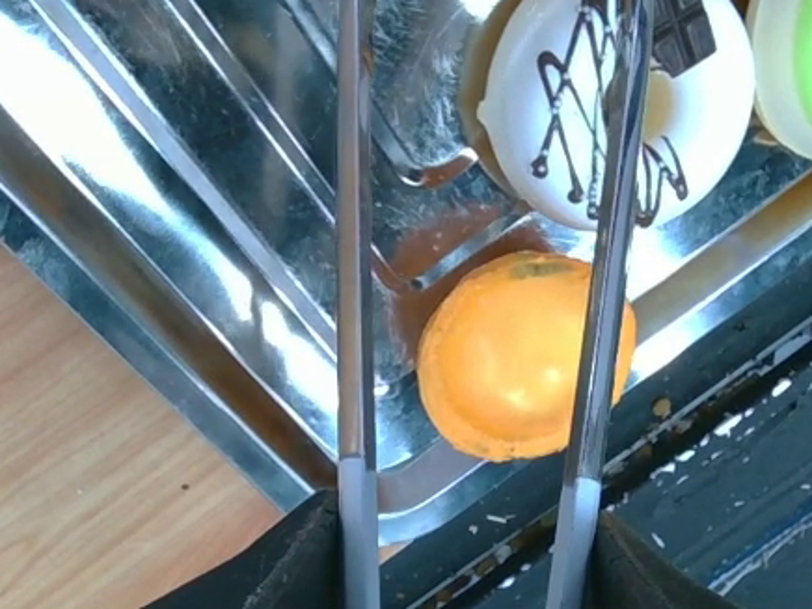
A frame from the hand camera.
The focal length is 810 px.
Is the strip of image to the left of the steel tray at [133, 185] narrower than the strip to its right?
Yes
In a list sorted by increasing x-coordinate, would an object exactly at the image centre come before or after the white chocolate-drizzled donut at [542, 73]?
Before
